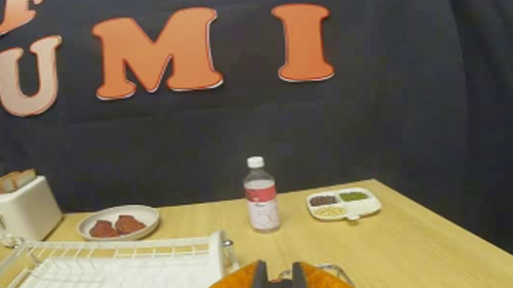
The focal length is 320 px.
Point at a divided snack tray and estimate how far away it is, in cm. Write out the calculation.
Position in the image: (345, 209)
Edge pixels: (306, 206), (378, 201)
Apparent span = √((378 − 306)² + (206 − 201)²) = 72 px
Real span ≈ 16.6 cm
Depth = focal length × real span / apparent span = 320 × 16.6 / 72 = 73.8 cm
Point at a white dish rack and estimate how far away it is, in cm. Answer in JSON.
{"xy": [94, 287], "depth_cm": 42.3}
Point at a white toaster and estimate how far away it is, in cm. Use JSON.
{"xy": [20, 212], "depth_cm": 51.8}
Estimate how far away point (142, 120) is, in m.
0.799
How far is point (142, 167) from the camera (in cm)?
82.5
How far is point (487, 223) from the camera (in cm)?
82.5
